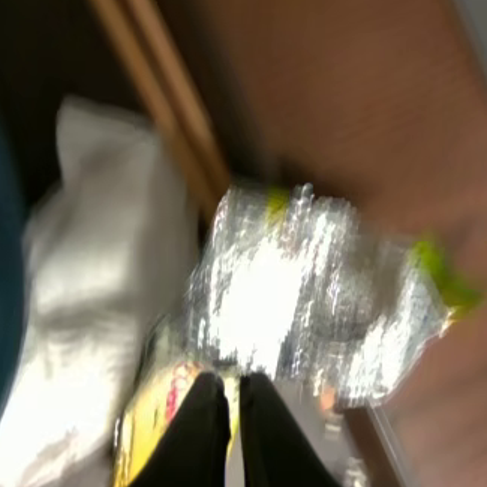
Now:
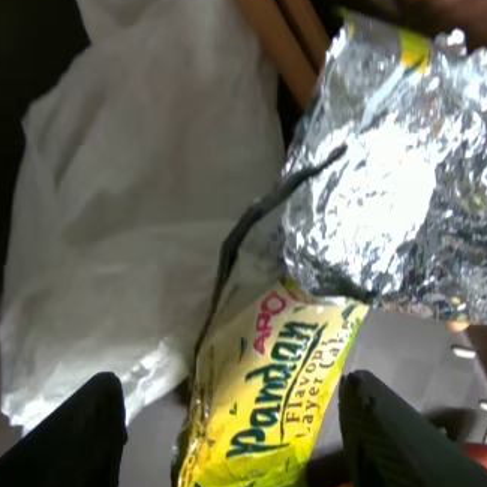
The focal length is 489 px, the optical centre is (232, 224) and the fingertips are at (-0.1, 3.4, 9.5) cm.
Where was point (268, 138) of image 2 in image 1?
[190, 251]
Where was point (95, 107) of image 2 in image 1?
[63, 230]
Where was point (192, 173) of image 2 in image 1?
[130, 280]
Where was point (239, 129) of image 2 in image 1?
[168, 247]
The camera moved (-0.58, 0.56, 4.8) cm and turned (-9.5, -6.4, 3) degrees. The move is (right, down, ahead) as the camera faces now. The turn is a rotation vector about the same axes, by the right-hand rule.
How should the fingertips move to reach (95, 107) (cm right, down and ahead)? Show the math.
In image 1: (63, 230)
Lens distortion: small
With the camera's turn undone = (63, 230) rotated by (9.5, 6.4, -3) degrees = (119, 157)
Disparity in y = 157 − 107 = 50 px
Pixels from centre = 157 − 224 = -67 px
Depth = (focal length × move down − pixels from centre × move ahead) ÷ disparity = (489 × 0.56 − (-67) × 4.8) ÷ 50 = (273.84 − (-321.6)) ÷ 50 = 595.44 ÷ 50 = 11.9 cm
Right of the camera = (x − centre x) × depth ÷ focal length = (95 − 232) × 11.9 ÷ 489 = -3.3 cm
Down from the camera = (y − centre y) × depth ÷ focal length = (107 − 224) × 11.9 ÷ 489 = -2.8 cm
Offset = (right, down, depth) − fingertips = (-3.3, -2.8, 11.9) − (-0.1, 3.4, 9.5) = (-3.2, -6.2, 2.4) cm
Between the fingers? no
